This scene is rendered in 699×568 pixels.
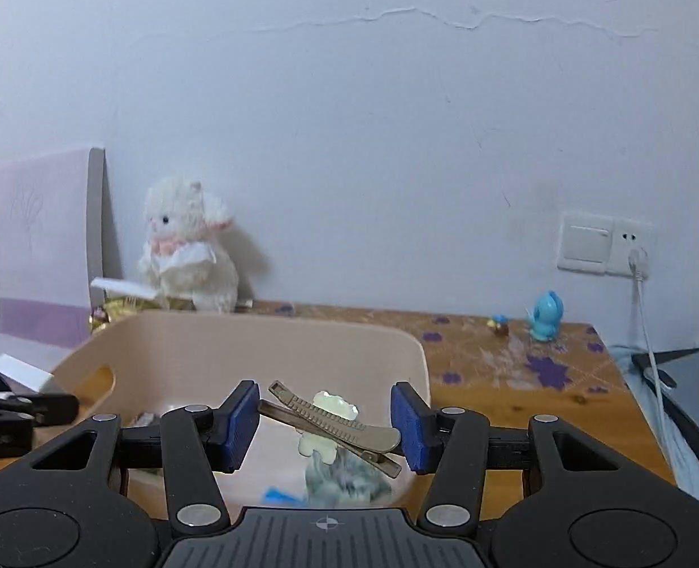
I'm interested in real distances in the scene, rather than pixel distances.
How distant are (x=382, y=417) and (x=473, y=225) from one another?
34.3 cm

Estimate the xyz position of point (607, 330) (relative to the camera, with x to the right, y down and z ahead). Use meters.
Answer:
(0.436, 0.075, 0.617)

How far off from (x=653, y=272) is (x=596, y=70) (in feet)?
1.083

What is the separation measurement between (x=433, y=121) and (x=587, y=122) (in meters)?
0.234

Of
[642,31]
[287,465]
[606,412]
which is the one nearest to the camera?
[287,465]

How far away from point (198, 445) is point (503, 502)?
0.322 meters

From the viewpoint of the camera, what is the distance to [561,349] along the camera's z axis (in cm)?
54.5

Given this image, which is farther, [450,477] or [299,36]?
[299,36]

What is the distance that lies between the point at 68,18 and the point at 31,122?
0.243 metres

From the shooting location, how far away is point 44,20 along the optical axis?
585 millimetres

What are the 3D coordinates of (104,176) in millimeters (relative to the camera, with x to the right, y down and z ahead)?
(-458, -207, 686)

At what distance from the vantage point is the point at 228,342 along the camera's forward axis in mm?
391

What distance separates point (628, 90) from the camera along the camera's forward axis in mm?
483

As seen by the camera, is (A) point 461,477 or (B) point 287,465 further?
(B) point 287,465

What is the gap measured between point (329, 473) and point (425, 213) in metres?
0.414

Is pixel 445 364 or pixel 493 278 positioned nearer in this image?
pixel 445 364

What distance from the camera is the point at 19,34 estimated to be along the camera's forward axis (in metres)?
0.601

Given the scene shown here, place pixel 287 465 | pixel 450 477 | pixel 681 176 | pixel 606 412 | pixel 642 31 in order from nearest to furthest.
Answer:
pixel 450 477 < pixel 287 465 < pixel 606 412 < pixel 642 31 < pixel 681 176

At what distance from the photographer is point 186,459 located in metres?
0.072

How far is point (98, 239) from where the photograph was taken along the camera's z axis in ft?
2.239

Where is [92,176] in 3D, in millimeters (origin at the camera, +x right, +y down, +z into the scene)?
(-463, -200, 649)

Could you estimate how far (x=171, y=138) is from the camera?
640 mm

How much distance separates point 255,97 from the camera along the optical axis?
0.595 metres
